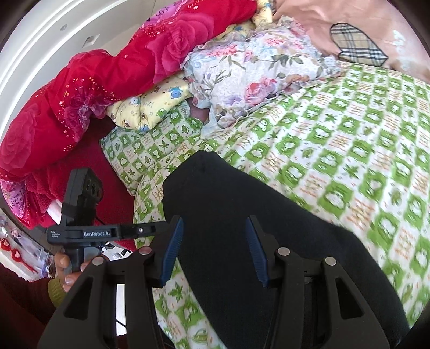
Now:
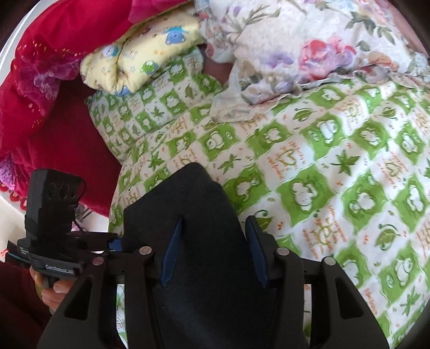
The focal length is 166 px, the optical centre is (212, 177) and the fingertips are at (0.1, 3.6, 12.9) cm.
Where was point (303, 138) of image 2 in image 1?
[251, 131]
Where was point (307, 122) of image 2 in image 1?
[252, 125]
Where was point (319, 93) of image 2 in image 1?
[258, 111]
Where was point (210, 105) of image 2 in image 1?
[200, 134]
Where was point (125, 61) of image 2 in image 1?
[146, 108]
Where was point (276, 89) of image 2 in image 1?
[235, 116]
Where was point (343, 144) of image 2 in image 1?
[272, 129]
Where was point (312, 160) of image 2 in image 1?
[258, 139]
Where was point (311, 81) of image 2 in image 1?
[253, 106]
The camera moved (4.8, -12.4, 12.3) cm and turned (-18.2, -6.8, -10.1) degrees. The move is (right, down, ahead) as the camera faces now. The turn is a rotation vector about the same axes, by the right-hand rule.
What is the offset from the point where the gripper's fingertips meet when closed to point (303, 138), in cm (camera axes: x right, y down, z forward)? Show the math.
Match in image 1: (251, 131)
Lens distortion: large, but it mostly cancels out here
With the camera's turn undone = (251, 131) rotated by (18.2, 6.8, 10.1) degrees = (295, 75)
Parallax in y = 75 - 138 = -63 px
Pixels from centre = 75 - 177 = -102 px
Depth = (focal length × move down - pixels from centre × move ahead) / parallax = (166 × (-12.4) - (-102) × 12.3) / (-63) = (-2058.4 - (-1254.6)) / (-63) = -803.8 / (-63) = 12.8 cm
Right of the camera ≈ 8.0 cm
Down from the camera ≈ -3.5 cm
Offset = (right, down, depth) - fingertips = (8.0, -3.5, 12.8) - (0.1, 3.6, 12.9) = (7.9, -7.1, -0.1) cm
Would closing now pinch that exact spot? no
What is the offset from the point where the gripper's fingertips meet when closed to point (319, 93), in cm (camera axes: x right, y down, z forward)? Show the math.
Match in image 1: (258, 111)
Lens distortion: too large to triangulate
Depth by eye ≈ 14.8 cm
Right of the camera ≈ 12.7 cm
Down from the camera ≈ -10.1 cm
Offset = (right, down, depth) - fingertips = (12.7, -10.1, 14.8) - (0.1, 3.6, 12.9) = (12.6, -13.7, 1.9) cm
Would closing now pinch that exact spot? no
